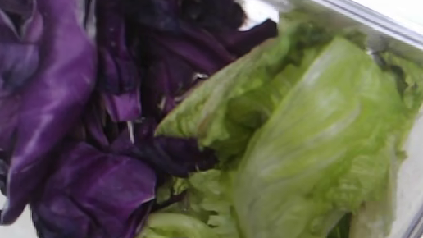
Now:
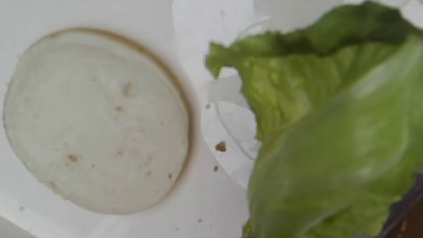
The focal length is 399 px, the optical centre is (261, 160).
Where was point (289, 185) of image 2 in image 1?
moved
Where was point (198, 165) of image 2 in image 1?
out of view
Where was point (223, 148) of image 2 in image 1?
out of view
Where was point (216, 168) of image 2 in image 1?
out of view
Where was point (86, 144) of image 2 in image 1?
out of view
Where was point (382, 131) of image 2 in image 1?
moved
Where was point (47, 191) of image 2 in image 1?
out of view
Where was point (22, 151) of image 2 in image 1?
out of view
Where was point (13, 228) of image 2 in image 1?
out of view
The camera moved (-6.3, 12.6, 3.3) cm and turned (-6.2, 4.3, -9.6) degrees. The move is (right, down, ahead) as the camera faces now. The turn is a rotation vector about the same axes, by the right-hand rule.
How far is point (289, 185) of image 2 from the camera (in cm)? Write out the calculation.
In image 1: it moved, so can't triangulate
Depth by eye: about 9.8 cm
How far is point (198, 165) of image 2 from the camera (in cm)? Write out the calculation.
In image 1: out of view, so can't triangulate
Depth by eye: about 21.1 cm
